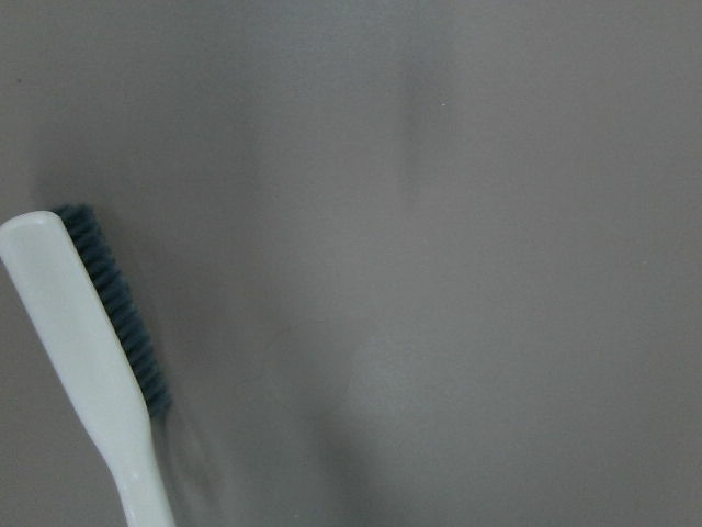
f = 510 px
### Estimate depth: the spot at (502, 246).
33.8 cm

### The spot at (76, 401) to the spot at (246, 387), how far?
10.2 cm

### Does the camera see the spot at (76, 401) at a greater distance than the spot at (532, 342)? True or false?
false

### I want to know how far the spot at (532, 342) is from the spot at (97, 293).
28.3 cm

